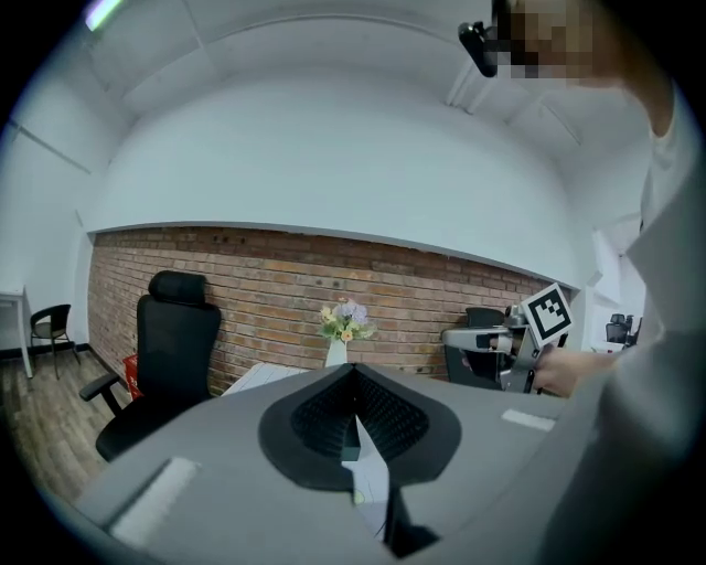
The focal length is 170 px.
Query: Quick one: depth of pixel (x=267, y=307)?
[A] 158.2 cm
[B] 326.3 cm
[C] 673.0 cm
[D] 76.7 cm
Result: [D] 76.7 cm
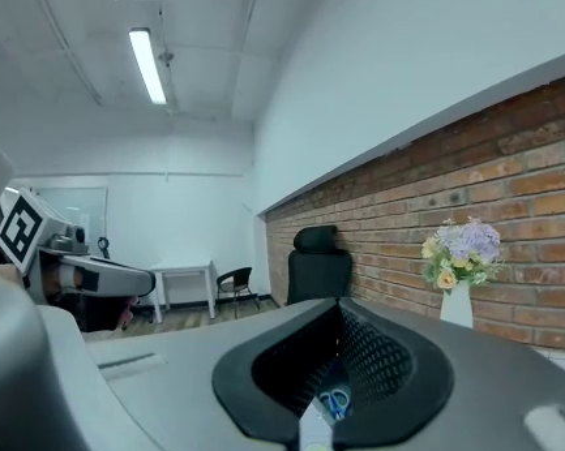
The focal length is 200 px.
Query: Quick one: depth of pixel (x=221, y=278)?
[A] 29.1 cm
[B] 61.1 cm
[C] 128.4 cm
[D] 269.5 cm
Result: [D] 269.5 cm
